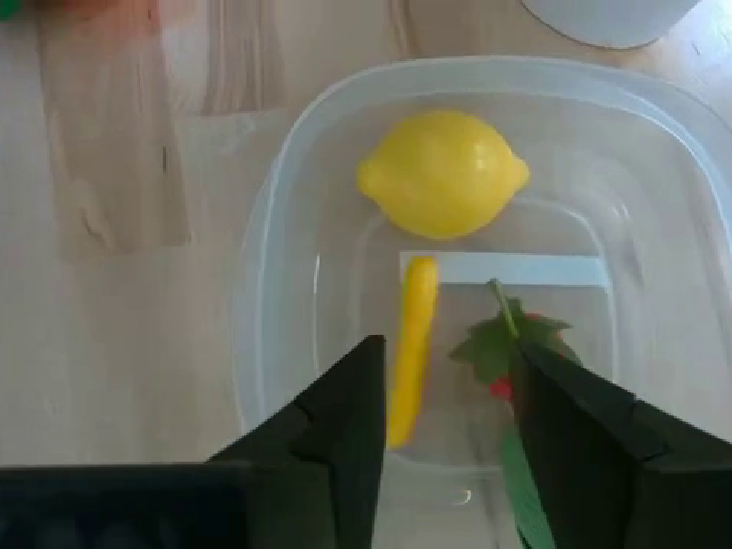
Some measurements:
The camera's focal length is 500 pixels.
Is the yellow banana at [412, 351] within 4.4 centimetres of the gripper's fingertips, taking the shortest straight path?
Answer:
no
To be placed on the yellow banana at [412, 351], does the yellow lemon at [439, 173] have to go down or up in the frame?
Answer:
down
